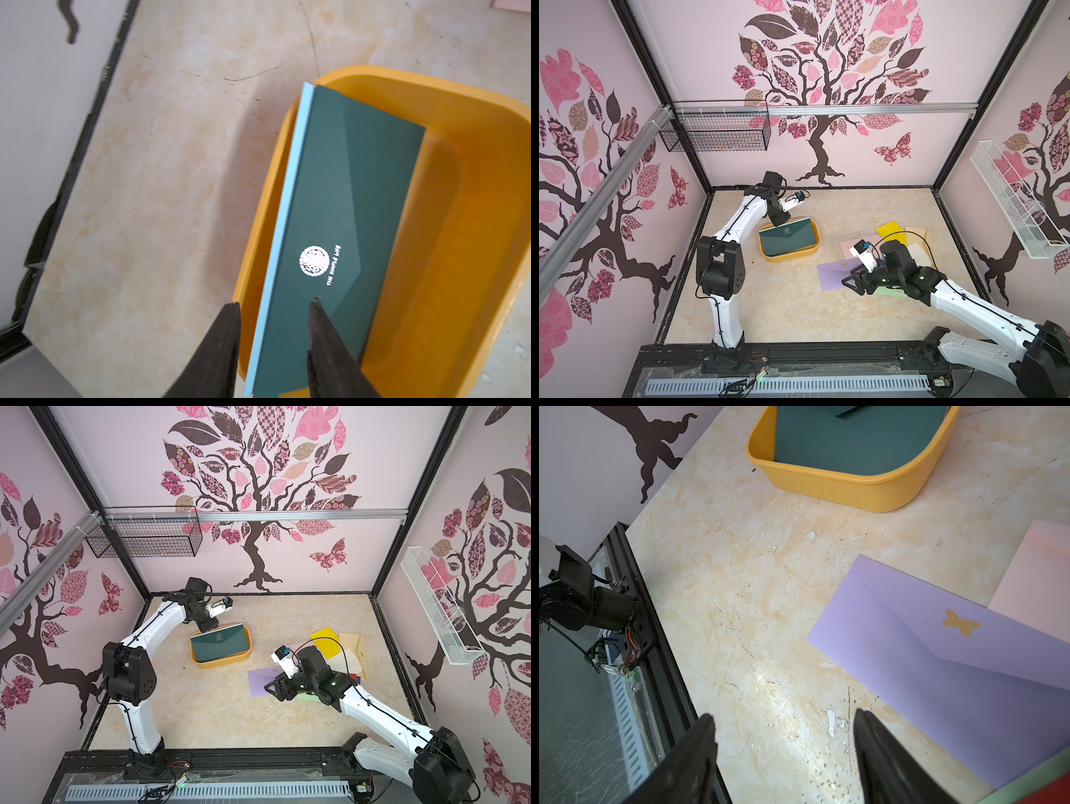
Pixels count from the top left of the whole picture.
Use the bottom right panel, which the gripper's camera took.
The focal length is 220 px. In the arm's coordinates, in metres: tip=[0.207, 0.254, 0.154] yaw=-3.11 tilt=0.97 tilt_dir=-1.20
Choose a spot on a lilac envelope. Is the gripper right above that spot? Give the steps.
Lilac envelope: at (957, 675)
Going straight down, the gripper lands at: (851, 715)
Error right in the picture ≈ 0.090 m
Error up in the picture ≈ 0.030 m
Picture right, in the arm's axes = (cos(yaw), sin(yaw)) = (cos(-3.11), sin(-3.11)) = (-1.000, -0.032)
Picture up, in the arm's axes = (-sin(yaw), cos(yaw)) = (0.032, -1.000)
Move = error right × picture right + error up × picture up = 0.090 × (-1.000, -0.032) + 0.030 × (0.032, -1.000) = (-0.089, -0.033) m
New position = tip + move = (0.207, 0.254) + (-0.089, -0.033) = (0.118, 0.221) m
Distance to move = √((-0.089)² + (-0.033)²) = 0.095 m
Lined up (within 0.02 m)? 0.095 ≥ 0.02, so no
